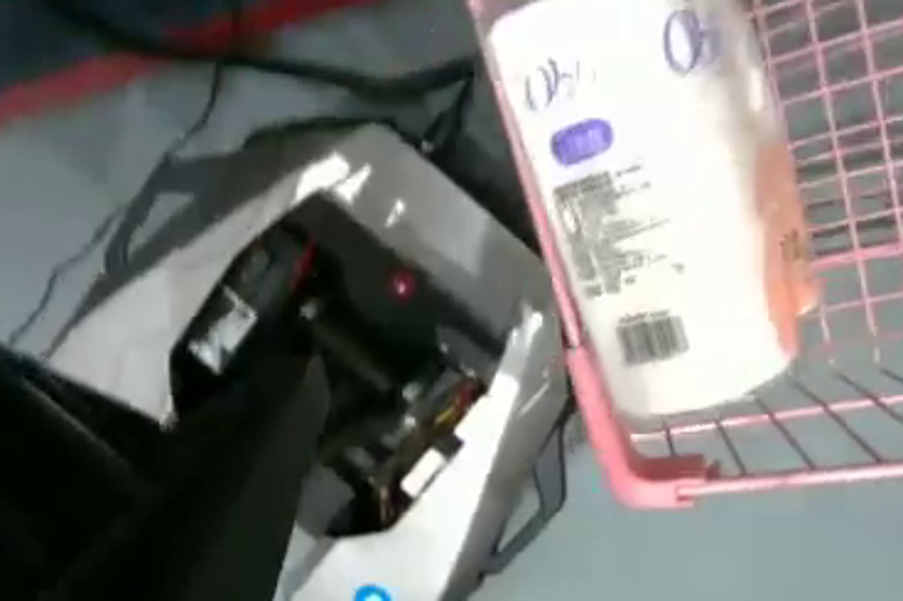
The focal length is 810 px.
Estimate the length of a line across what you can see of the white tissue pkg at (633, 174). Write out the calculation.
Real size ≈ 10.3 cm
Edges: (537, 205), (780, 129)
Size in pixels = √((780 - 537)² + (205 - 129)²) = 255 px
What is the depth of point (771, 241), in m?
0.313
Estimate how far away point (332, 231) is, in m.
0.862
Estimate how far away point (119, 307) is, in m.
0.888
